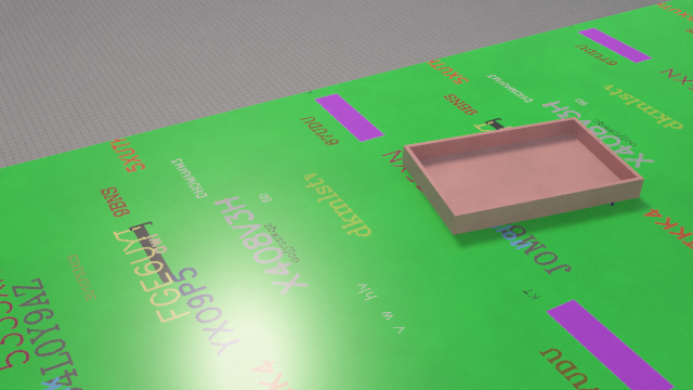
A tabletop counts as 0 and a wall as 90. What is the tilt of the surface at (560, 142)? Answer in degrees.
0°
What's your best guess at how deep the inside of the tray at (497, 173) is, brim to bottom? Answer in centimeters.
1.2 cm
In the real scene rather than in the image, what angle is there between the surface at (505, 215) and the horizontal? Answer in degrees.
90°
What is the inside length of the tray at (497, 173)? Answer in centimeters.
12.8 cm
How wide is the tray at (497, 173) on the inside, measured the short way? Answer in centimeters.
7.8 cm
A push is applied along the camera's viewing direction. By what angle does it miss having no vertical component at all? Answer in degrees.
35°
